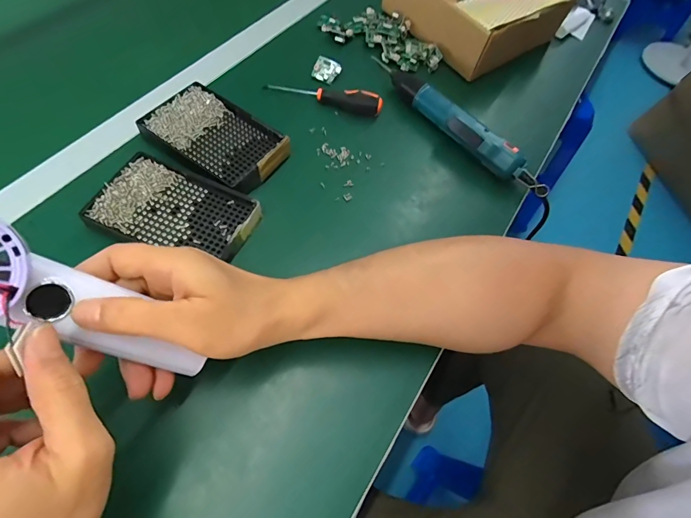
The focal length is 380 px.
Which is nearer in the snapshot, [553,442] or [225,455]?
[225,455]

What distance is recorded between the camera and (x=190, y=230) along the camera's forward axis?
0.36 meters

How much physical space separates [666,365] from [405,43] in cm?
49.7

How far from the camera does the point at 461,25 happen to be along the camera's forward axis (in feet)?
1.58

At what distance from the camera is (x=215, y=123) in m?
0.42

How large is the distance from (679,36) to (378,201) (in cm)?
246.7

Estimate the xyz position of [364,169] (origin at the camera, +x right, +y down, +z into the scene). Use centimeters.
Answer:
(2.2, -10.2, 43.2)

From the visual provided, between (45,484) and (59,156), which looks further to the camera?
(59,156)

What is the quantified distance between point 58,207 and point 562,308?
47.4 cm

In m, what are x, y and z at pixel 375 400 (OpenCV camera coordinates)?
(0.025, 0.121, 0.322)

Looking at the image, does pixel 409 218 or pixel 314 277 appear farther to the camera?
pixel 409 218

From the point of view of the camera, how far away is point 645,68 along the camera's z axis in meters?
2.17

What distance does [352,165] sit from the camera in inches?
17.04

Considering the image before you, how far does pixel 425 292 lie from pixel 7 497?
25.5cm

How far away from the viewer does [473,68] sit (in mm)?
503

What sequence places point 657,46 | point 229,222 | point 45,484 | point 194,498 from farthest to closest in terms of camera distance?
point 657,46 → point 229,222 → point 194,498 → point 45,484

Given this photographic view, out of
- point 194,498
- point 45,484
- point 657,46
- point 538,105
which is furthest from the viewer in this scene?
point 657,46

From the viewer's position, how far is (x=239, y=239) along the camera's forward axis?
0.36m

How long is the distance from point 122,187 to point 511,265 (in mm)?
364

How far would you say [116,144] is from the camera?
406mm

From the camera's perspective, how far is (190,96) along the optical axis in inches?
16.62

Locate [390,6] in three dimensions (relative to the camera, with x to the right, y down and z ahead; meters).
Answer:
(0.067, -0.377, 0.561)

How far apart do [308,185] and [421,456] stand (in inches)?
34.72
